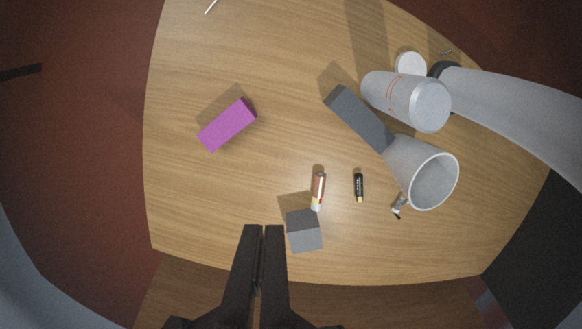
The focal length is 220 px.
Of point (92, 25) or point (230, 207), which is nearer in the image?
point (230, 207)

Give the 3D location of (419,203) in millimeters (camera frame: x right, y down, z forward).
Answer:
(173, 53, 252)

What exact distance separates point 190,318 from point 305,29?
616 mm

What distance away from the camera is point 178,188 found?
33.6 cm

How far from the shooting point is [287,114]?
293 mm

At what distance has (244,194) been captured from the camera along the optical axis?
345 mm

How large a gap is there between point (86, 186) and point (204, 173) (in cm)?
151.6

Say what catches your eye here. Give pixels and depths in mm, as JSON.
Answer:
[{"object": "block", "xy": [227, 125], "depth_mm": 269}, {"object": "cup", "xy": [429, 176], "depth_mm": 276}, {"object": "cap", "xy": [410, 64], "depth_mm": 254}, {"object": "battery", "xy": [318, 190], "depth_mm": 328}, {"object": "can", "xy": [408, 99], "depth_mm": 163}]

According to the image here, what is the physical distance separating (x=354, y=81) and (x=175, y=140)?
0.914 feet

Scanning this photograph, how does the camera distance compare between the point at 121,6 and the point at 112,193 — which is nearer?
the point at 121,6

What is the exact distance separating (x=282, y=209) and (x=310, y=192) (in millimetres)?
57

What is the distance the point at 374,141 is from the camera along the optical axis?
0.274m

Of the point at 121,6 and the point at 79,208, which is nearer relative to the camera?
the point at 121,6

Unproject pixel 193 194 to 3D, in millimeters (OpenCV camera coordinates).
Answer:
(-167, 51, 341)

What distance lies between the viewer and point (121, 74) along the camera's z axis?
2.591 ft

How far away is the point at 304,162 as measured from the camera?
0.326 m

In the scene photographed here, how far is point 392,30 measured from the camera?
0.243 m

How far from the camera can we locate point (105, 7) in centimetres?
61.0
